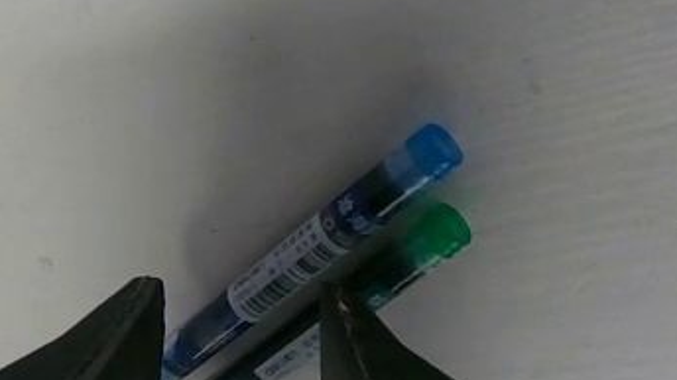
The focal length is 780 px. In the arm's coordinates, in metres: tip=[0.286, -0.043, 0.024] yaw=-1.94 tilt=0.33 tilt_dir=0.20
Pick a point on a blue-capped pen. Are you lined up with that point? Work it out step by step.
Blue-capped pen: pixel (321, 239)
Spot straight below the gripper: (254, 249)
Error right in the image ≈ 0.014 m
Error up in the image ≈ 0.009 m
Image right, in the arm's axes = (cos(yaw), sin(yaw)) = (cos(-1.94), sin(-1.94)) = (-0.361, -0.933)
Image up, in the arm's axes = (-sin(yaw), cos(yaw)) = (0.933, -0.361)
Move = error right * image right + error up * image up = 0.014 * (-0.361, -0.933) + 0.009 * (0.933, -0.361) = (0.003, -0.016) m
Target = tip + move = (0.286, -0.043) + (0.003, -0.016) = (0.289, -0.059) m
Distance to move = sqrt(0.003^2 + (-0.016)^2) = 0.016 m
Lined up (within 0.02 m)? 0.016 < 0.02, so yes
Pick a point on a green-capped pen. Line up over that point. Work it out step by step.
Green-capped pen: pixel (422, 243)
Spot straight below the gripper: (254, 249)
Error right in the image ≈ 0.034 m
Error up in the image ≈ 0.010 m
Image right, in the arm's axes = (cos(yaw), sin(yaw)) = (cos(-1.94), sin(-1.94)) = (-0.361, -0.933)
Image up, in the arm's axes = (-sin(yaw), cos(yaw)) = (0.933, -0.361)
Move = error right * image right + error up * image up = 0.034 * (-0.361, -0.933) + 0.010 * (0.933, -0.361) = (-0.003, -0.035) m
Target = tip + move = (0.286, -0.043) + (-0.003, -0.035) = (0.283, -0.078) m
Distance to move = sqrt((-0.003)^2 + (-0.035)^2) = 0.035 m
Already lined up (within 0.02 m)? 0.035 >= 0.02, so no
